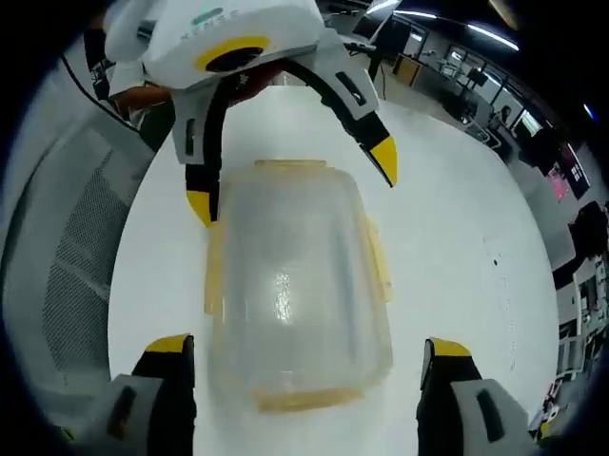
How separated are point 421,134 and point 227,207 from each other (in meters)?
0.45

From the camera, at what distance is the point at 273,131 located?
0.946 feet

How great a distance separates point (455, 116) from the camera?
7.583 ft

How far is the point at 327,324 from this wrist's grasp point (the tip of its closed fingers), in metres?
0.05

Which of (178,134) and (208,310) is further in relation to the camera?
(208,310)

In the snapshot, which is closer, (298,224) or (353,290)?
(353,290)

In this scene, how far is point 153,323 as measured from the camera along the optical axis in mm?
150

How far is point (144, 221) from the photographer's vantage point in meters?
0.20

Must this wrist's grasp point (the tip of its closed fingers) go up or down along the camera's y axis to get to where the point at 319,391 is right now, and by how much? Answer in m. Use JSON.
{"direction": "down", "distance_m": 0.082}

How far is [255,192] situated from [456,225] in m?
0.31

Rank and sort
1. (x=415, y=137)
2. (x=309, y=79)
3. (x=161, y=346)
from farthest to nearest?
(x=415, y=137) > (x=309, y=79) > (x=161, y=346)

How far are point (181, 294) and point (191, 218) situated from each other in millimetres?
89

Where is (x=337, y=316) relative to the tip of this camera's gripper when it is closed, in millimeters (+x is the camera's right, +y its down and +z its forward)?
(18, 16, 52)

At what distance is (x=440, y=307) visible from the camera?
19.7 centimetres

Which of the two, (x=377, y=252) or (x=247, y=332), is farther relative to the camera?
(x=377, y=252)

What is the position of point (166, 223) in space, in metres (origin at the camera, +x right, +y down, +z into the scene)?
(-0.167, -0.022, 0.198)

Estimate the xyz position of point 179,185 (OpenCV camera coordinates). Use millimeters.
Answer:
(-171, -76, 223)

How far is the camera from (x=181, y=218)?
0.20m

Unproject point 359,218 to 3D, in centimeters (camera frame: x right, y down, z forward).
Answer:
(6.2, -2.7, 23.0)

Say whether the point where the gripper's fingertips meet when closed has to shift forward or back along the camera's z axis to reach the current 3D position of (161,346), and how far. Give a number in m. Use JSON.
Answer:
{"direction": "back", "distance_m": 0.056}

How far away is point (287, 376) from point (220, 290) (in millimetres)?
103

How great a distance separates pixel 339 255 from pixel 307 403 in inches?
6.06

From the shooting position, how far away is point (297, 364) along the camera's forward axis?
15.6 centimetres

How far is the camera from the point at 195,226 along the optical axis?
0.20 m

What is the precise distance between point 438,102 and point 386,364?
14.494 ft

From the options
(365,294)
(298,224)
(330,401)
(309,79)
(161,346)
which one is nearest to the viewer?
(161,346)

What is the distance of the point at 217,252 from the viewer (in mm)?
192
